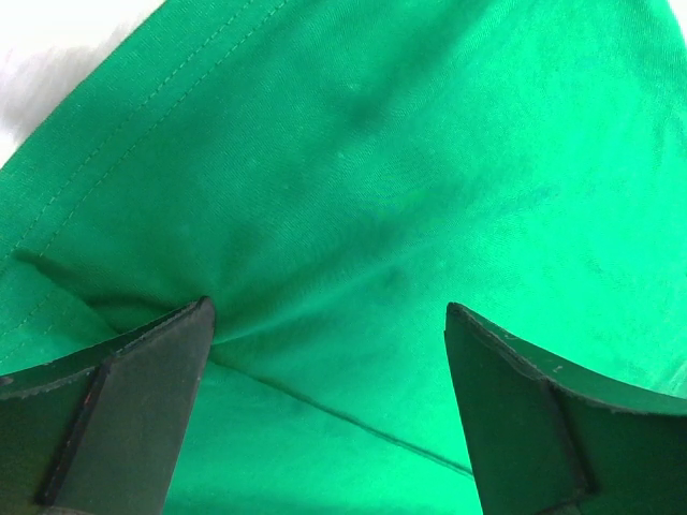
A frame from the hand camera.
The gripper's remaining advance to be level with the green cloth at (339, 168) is 3.6 centimetres.
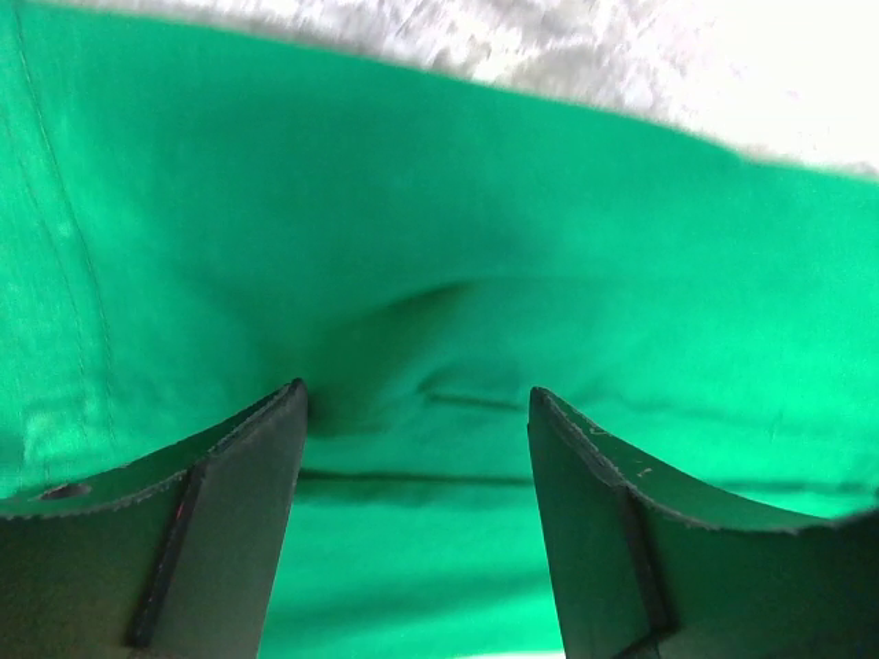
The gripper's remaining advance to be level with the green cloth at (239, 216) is 2.0 centimetres.
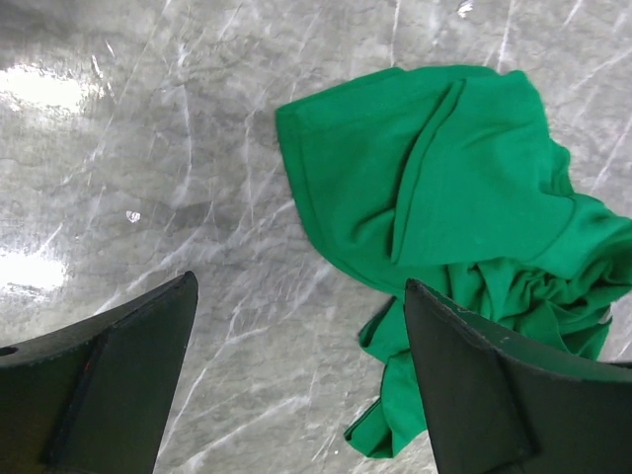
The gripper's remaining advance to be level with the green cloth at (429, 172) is 12.1 centimetres.
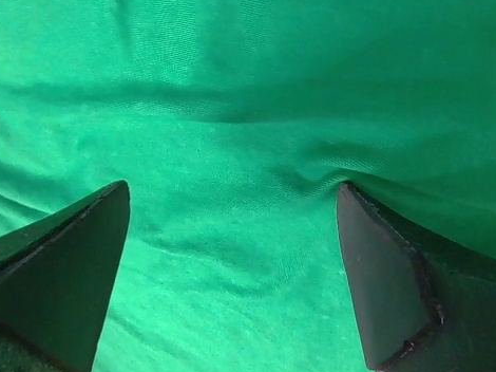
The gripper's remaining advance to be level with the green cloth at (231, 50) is 3.6 centimetres.
